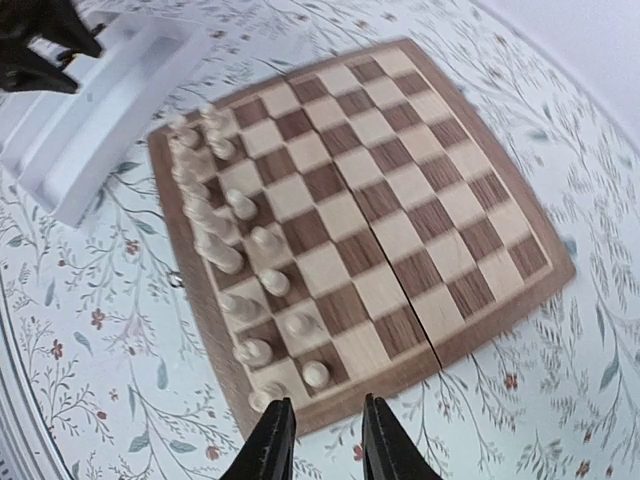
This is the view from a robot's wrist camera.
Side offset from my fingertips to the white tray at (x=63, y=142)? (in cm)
Left 30.4 centimeters
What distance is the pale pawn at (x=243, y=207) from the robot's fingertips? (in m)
~0.180 meters
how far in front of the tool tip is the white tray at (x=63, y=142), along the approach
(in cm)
~26.8 centimeters
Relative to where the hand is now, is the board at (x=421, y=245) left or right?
Right
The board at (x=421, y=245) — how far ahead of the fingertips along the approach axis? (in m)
~0.150 meters
